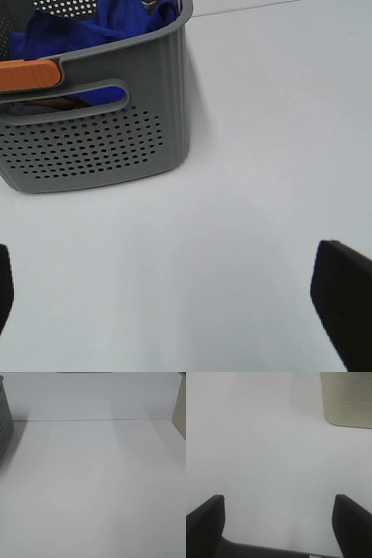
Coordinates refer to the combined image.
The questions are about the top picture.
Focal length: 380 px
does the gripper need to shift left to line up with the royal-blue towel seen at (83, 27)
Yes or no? Yes.
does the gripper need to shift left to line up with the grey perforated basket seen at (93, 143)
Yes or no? Yes.
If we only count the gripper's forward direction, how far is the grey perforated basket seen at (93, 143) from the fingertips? Around 280 millimeters.
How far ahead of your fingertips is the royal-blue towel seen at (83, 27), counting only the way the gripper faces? Around 423 millimeters.
